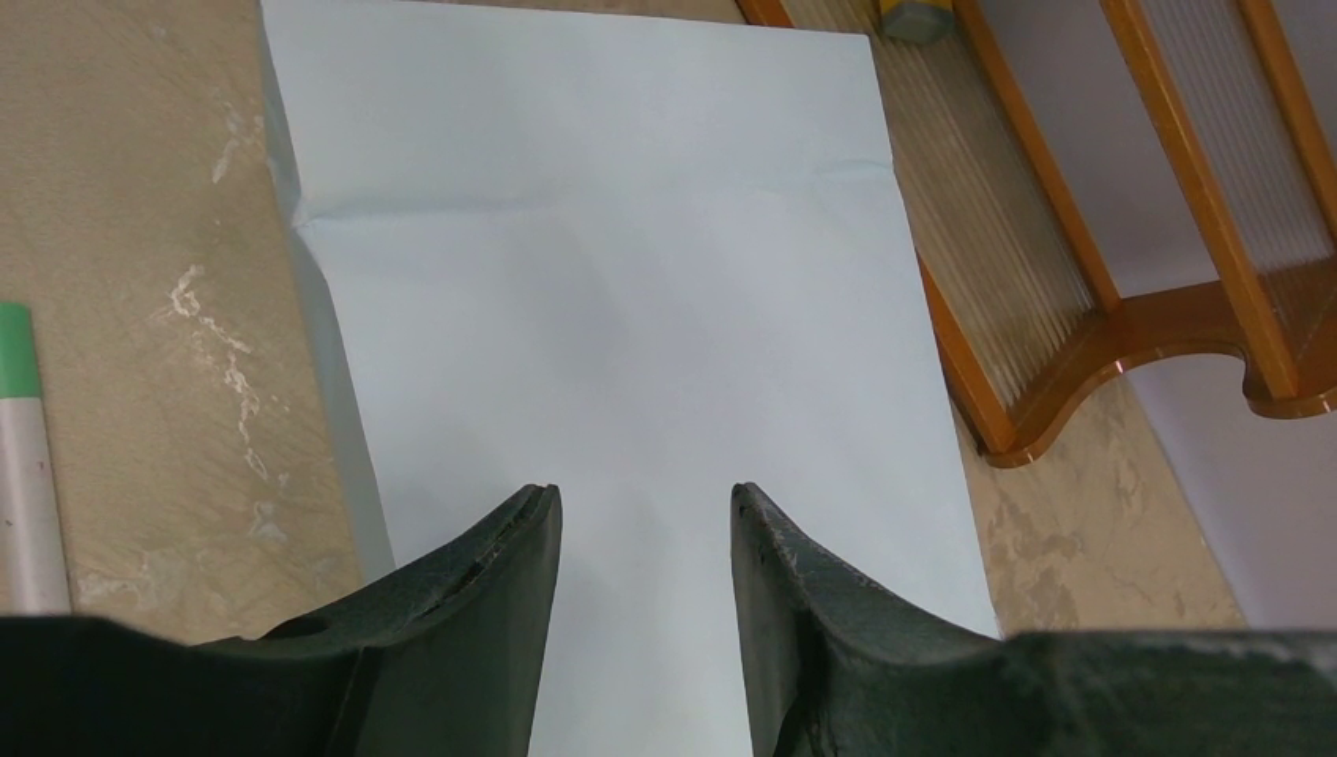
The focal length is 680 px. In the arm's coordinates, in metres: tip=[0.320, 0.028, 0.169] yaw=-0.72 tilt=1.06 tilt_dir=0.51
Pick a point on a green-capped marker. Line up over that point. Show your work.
Green-capped marker: pixel (21, 385)
Spot straight below the gripper: (559, 488)
Error right in the image ≈ -0.140 m
Error up in the image ≈ 0.031 m
Image right, in the arm's axes = (cos(yaw), sin(yaw)) = (cos(-0.72), sin(-0.72)) = (0.752, -0.659)
Image up, in the arm's axes = (-sin(yaw), cos(yaw)) = (0.659, 0.752)
Move = error right * image right + error up * image up = -0.140 * (0.752, -0.659) + 0.031 * (0.659, 0.752) = (-0.085, 0.116) m
New position = tip + move = (0.320, 0.028) + (-0.085, 0.116) = (0.235, 0.144) m
Length of the move = sqrt((-0.085)^2 + 0.116^2) = 0.144 m
Lined up to begin with (within 0.02 m)? 0.144 >= 0.02, so no
